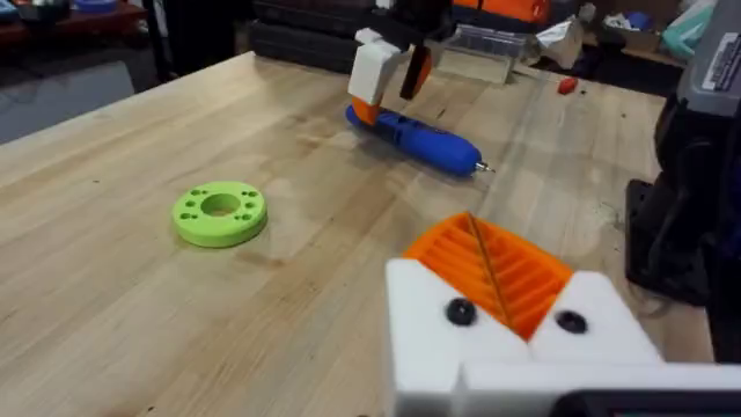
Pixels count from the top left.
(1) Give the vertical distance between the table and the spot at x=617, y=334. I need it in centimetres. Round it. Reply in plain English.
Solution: It's 20 centimetres up.
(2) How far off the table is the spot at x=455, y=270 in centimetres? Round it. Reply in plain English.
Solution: It's 19 centimetres up.
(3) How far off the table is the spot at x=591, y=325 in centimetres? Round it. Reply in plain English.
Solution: Its height is 20 centimetres.
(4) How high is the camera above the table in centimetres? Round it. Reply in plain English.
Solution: The camera is at 29 centimetres.
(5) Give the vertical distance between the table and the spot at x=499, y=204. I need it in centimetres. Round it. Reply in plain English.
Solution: Its height is 0 centimetres.
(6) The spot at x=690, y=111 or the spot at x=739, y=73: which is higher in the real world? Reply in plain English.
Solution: The spot at x=739, y=73 is higher.
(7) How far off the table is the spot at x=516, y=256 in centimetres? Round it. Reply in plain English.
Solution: It's 19 centimetres up.
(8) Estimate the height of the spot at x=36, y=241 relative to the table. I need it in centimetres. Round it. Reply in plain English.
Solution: It's 0 centimetres up.
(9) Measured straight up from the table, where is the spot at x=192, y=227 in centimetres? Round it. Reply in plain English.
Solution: It's 2 centimetres up.
